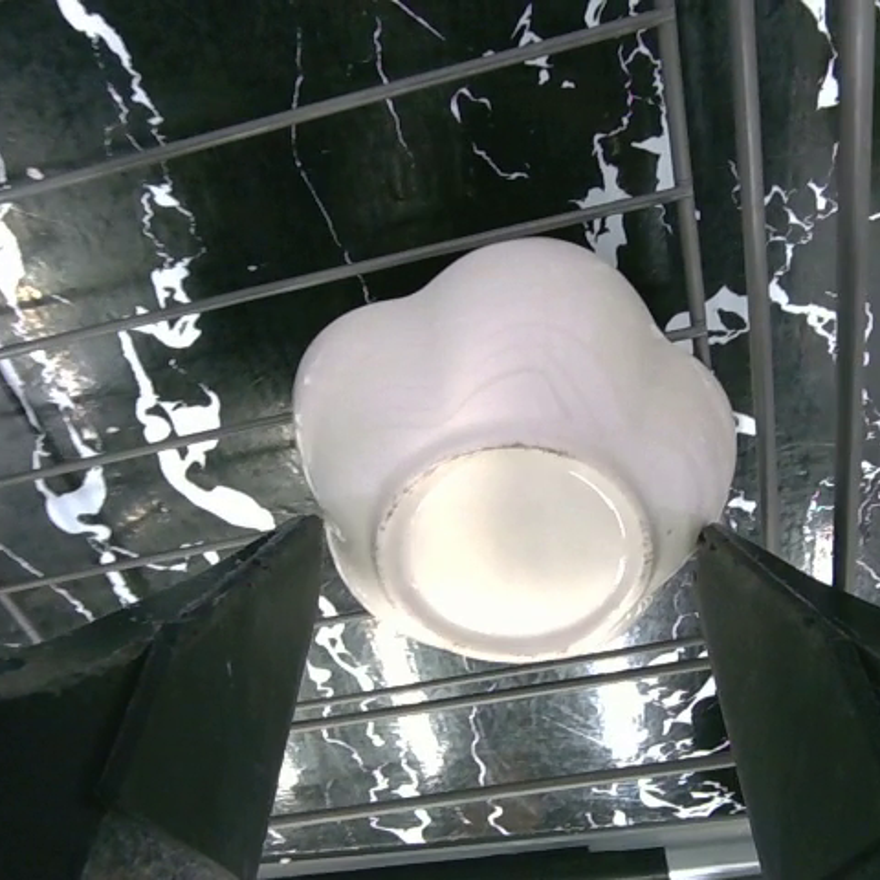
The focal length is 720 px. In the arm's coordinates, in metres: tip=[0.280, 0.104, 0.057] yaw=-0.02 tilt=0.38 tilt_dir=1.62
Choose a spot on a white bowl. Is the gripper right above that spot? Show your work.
White bowl: pixel (510, 477)
Spot straight below the gripper: (501, 541)
Error right in the image ≈ 0.003 m
Error up in the image ≈ 0.024 m
Image right, in the arm's axes = (cos(yaw), sin(yaw)) = (cos(-0.02), sin(-0.02)) = (1.000, -0.020)
Image up, in the arm's axes = (-sin(yaw), cos(yaw)) = (0.020, 1.000)
Move = error right × image right + error up × image up = 0.003 × (1.000, -0.020) + 0.024 × (0.020, 1.000) = (0.003, 0.024) m
Goal = tip + move = (0.280, 0.104) + (0.003, 0.024) = (0.283, 0.128) m
Distance to move = √(0.003² + 0.024²) = 0.024 m
Lined up (within 0.02 m)? 0.024 ≥ 0.02, so no
